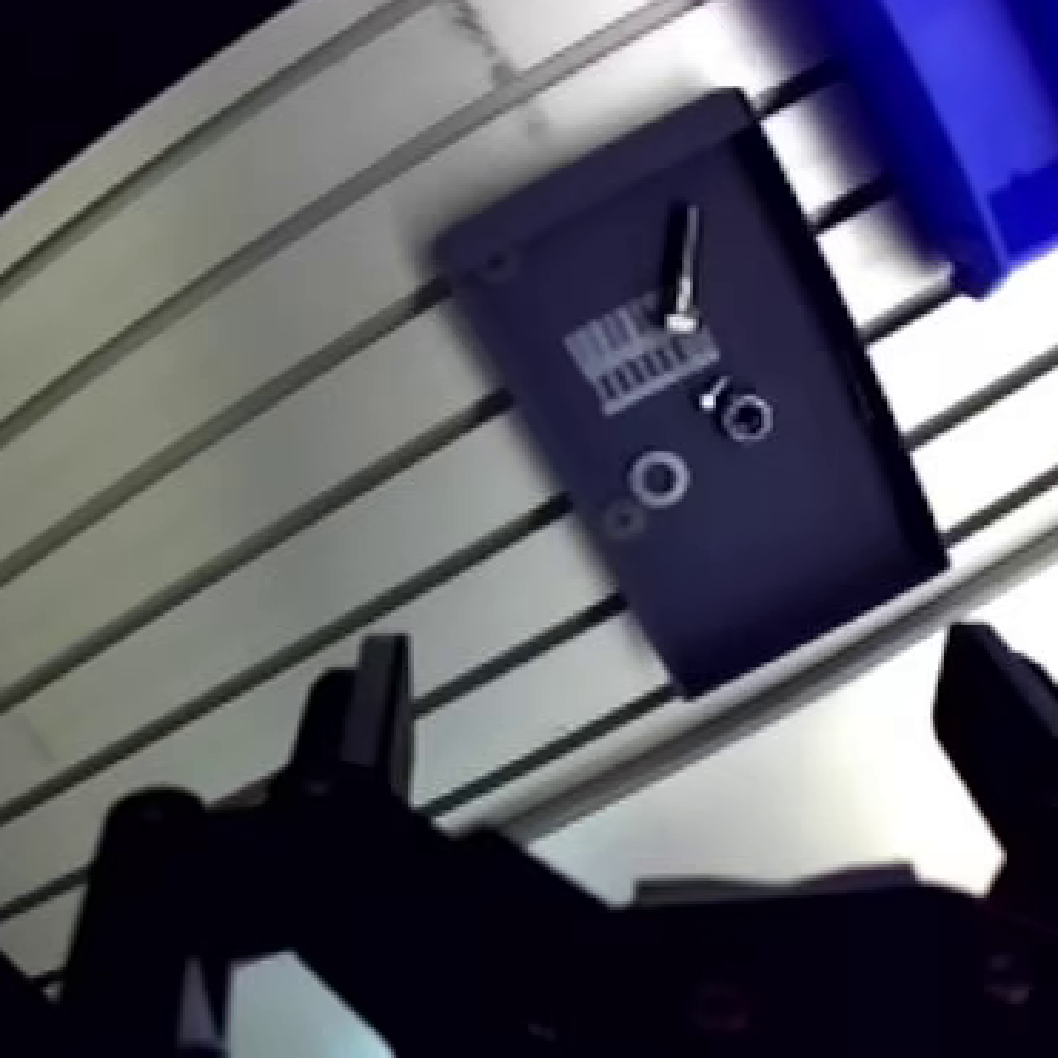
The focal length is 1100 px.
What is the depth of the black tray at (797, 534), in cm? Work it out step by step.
True size ≈ 13.0 cm
Edges: (554, 471), (851, 320)
Size in pixels = sqrt((851 - 554)^2 + (471 - 320)^2) = 333 px
Depth = focal length * true size / size in pixels = 1100 * 13.0 / 333 = 42.9 cm
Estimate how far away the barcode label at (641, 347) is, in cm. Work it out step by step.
True size ≈ 3.7 cm
Edges: (620, 305), (663, 389)
Size in pixels = sqrt((663 - 620)^2 + (389 - 305)^2) = 94 px
Depth = focal length * true size / size in pixels = 1100 * 3.7 / 94 = 43.3 cm
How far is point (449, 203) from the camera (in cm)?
40.0
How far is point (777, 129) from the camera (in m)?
0.387
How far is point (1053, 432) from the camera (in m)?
0.428
